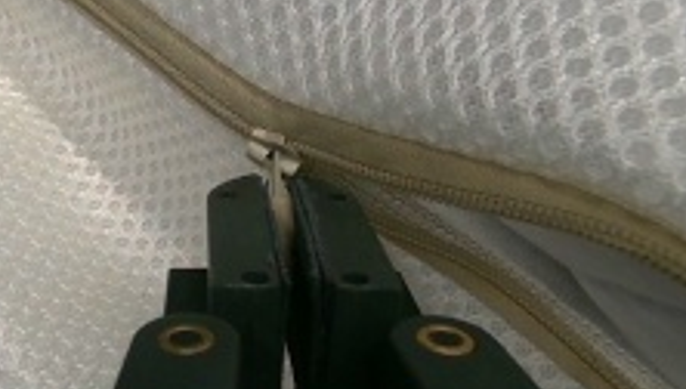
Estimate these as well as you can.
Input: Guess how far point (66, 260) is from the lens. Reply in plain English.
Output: Point (66, 260) sits 0.114 metres from the camera.
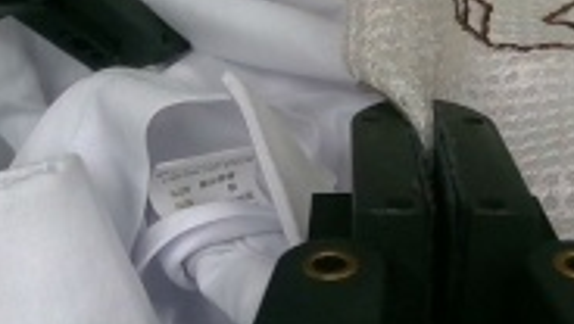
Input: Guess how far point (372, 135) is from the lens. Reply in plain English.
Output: Point (372, 135) sits 0.097 metres from the camera.
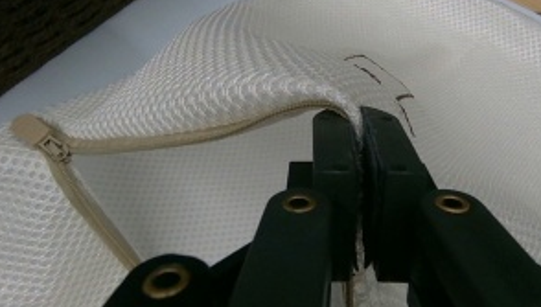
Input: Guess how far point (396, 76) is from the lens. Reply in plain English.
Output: Point (396, 76) sits 0.272 metres from the camera.
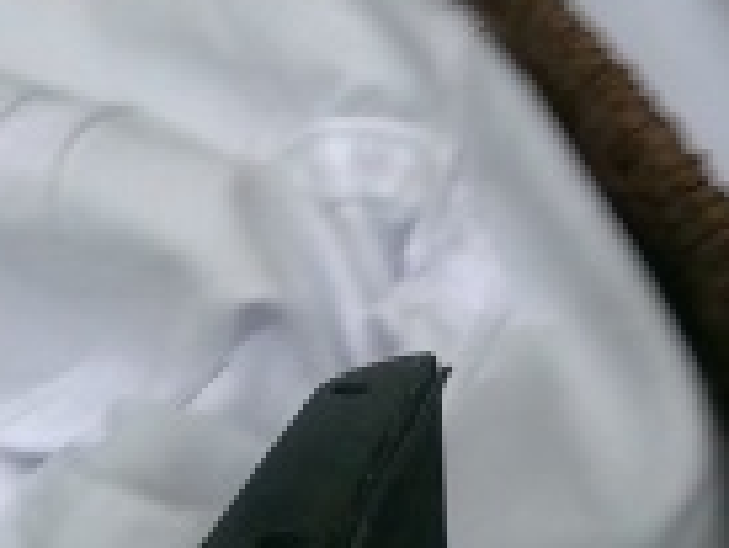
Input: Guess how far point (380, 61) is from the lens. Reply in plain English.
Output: Point (380, 61) sits 0.215 metres from the camera.
